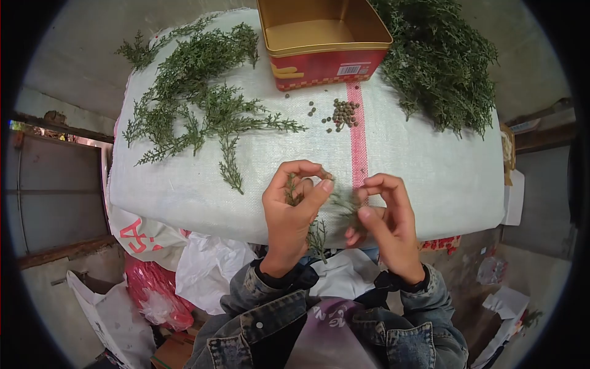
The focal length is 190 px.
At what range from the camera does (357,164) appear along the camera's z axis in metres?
0.31

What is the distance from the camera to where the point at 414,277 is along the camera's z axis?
207 mm

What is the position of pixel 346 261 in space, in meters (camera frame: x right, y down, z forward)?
(0.114, 0.179, 0.379)

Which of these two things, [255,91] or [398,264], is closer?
[398,264]

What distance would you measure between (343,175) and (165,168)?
13.33 inches

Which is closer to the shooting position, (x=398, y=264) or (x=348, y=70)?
(x=398, y=264)

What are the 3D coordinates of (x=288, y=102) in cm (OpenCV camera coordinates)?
(-1.0, -13.8, 31.5)

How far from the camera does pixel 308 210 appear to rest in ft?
0.69

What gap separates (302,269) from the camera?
10.79 inches

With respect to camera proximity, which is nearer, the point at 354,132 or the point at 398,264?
the point at 398,264

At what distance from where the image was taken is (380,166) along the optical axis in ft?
1.01

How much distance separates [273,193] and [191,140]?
18.1 cm

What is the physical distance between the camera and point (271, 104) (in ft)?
1.03

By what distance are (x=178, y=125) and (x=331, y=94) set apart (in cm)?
30.2

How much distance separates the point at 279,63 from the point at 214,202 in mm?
250

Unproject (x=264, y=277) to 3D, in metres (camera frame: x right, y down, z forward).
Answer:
(-0.047, 0.147, 0.259)

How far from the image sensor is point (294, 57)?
212 mm

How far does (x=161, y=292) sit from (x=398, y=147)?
1359 millimetres

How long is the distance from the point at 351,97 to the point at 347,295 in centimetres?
42.2

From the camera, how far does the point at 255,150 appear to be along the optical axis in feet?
1.01

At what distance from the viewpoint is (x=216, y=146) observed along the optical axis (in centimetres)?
31.5
